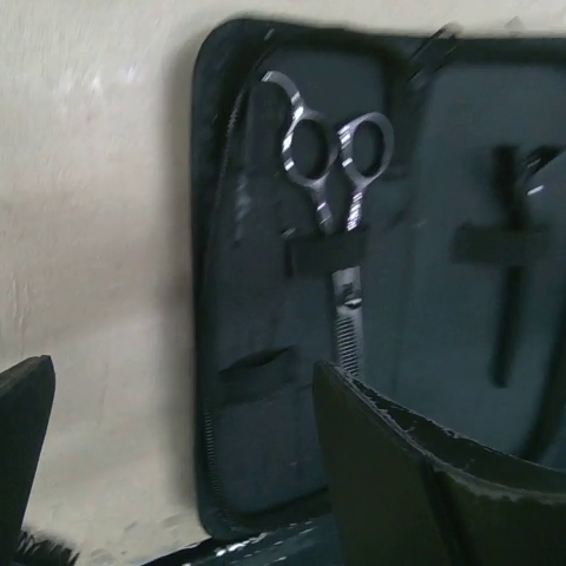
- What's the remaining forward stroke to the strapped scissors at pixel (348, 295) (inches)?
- About 2.5 in, forward only.
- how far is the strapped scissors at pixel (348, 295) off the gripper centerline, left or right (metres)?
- 0.069 m to the right, roughly.
